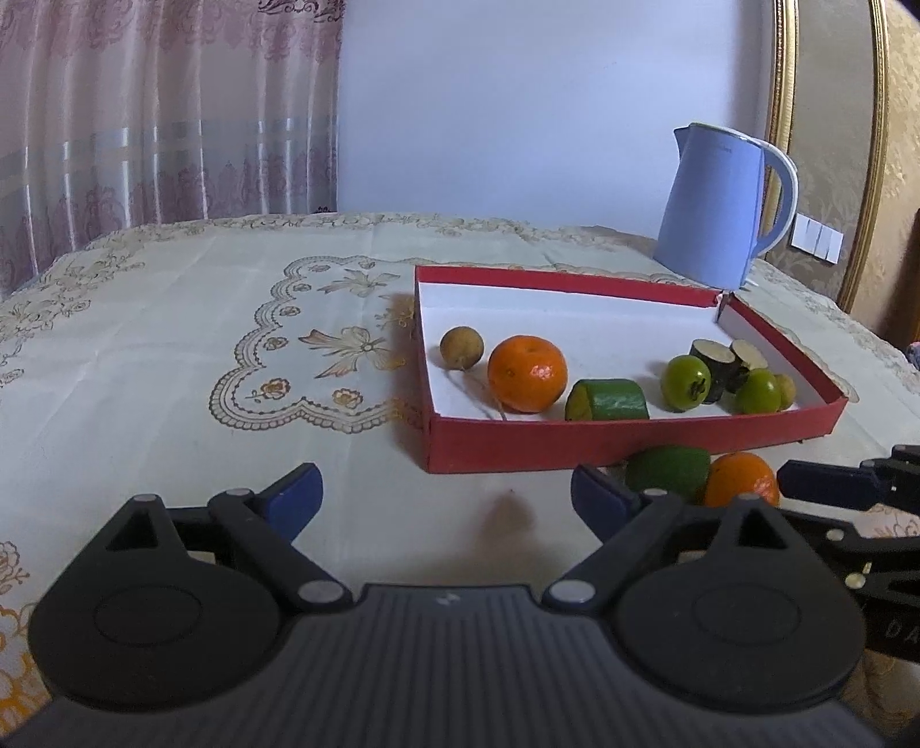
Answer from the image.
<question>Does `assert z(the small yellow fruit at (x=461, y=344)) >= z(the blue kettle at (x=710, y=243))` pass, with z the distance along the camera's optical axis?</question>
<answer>no</answer>
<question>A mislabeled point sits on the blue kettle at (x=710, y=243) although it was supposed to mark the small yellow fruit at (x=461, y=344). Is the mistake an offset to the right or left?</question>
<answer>right</answer>
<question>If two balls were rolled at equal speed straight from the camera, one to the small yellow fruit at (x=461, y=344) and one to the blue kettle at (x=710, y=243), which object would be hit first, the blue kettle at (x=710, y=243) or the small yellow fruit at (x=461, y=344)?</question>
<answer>the small yellow fruit</answer>
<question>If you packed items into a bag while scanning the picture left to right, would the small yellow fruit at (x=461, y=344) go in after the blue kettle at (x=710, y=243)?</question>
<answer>no</answer>
